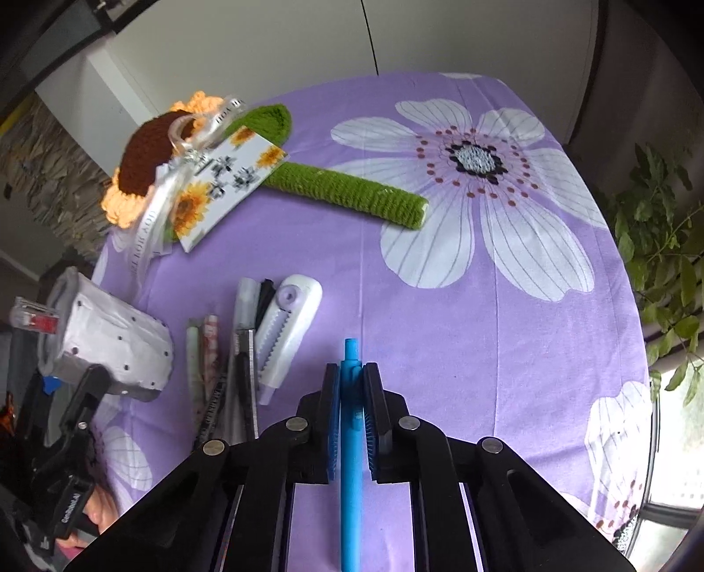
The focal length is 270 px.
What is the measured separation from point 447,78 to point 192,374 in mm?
419

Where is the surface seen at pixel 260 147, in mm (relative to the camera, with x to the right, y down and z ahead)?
(-74, -127, 190)

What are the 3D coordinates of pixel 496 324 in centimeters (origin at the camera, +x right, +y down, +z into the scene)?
(8.2, 1.3, 13.6)

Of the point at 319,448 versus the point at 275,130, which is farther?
the point at 275,130

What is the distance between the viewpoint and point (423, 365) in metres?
0.137

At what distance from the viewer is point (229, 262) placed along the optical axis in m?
0.190

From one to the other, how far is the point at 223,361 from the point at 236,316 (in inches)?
1.34

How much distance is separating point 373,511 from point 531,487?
97 millimetres

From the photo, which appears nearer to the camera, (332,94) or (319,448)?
(319,448)

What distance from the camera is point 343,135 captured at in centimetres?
22.3

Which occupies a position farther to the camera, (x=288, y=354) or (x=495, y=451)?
(x=288, y=354)

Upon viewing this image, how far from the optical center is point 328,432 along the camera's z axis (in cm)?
7.6

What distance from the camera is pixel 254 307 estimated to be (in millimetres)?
150

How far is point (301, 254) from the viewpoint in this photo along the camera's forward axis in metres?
0.179

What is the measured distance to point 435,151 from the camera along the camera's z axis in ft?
0.629

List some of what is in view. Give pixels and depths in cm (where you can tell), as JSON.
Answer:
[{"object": "white correction tape", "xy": [286, 326], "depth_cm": 14.5}, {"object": "card", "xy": [225, 185], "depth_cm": 18.8}, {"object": "blue pen", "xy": [352, 445], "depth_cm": 11.1}, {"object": "green stem", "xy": [348, 194], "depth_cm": 16.8}, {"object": "plant", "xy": [660, 229]}]

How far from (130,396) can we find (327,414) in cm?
16.5

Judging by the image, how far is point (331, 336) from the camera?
0.153 m
